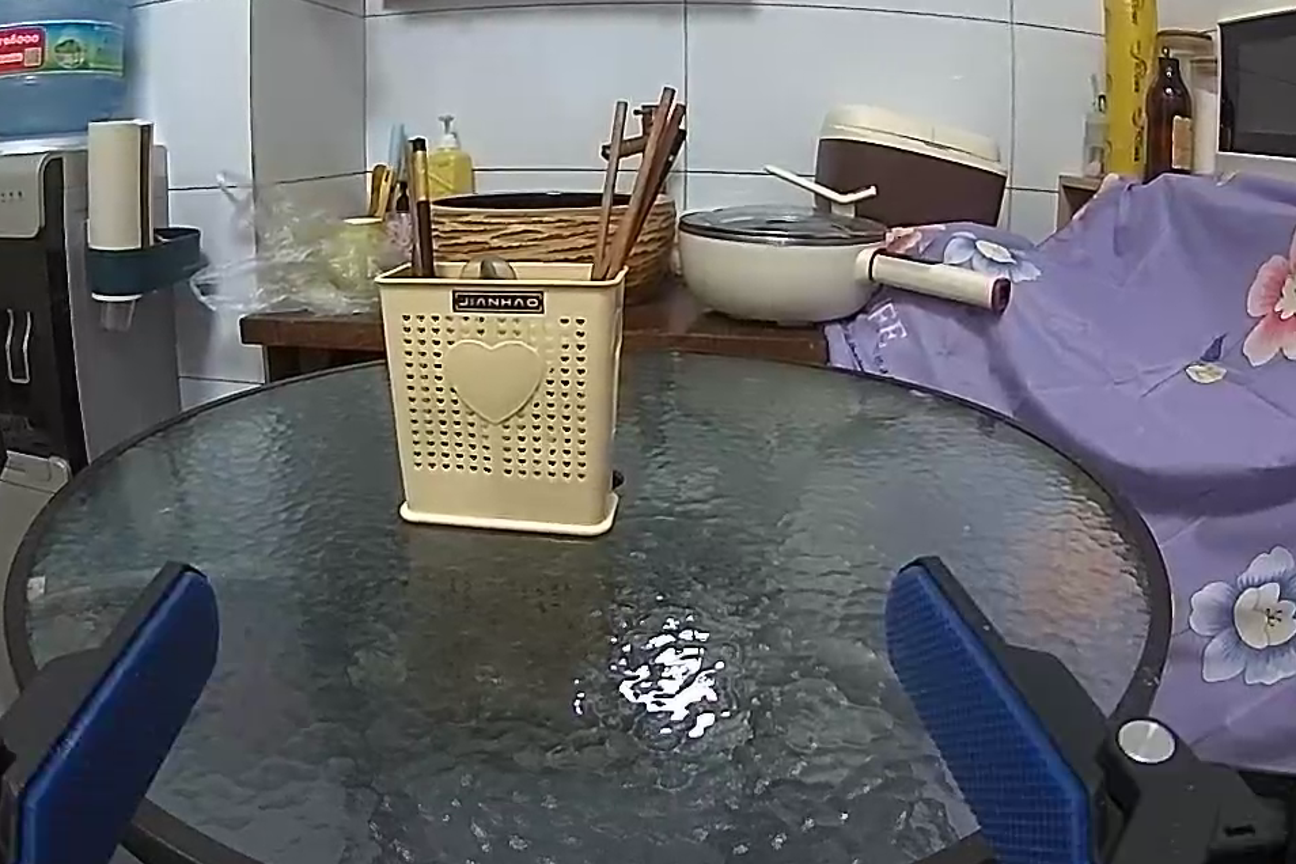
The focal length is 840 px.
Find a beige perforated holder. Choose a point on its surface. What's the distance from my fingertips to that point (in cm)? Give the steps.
Where the fingertips would meet: at (554, 552), depth ≈ 12.9 cm
Beige perforated holder: at (499, 368), depth ≈ 47.9 cm
Ahead = object depth - fingertip depth = 47.9 - 12.9 = 35.0 cm
Right of the fingertips ≈ -2.9 cm
Down from the fingertips ≈ -1.0 cm
Straight-line distance = √(ahead² + right² + down²) = √(35.0² + (-2.9)² + (-1.0)²) = 35.1 cm
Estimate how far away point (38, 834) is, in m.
0.061
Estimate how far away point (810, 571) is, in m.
0.442
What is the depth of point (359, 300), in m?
1.162
